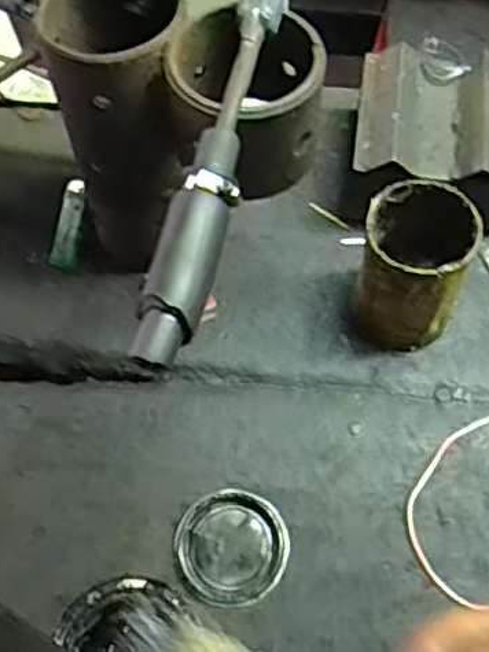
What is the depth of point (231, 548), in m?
0.53
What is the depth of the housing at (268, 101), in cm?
46.4
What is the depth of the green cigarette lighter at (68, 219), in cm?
64.8
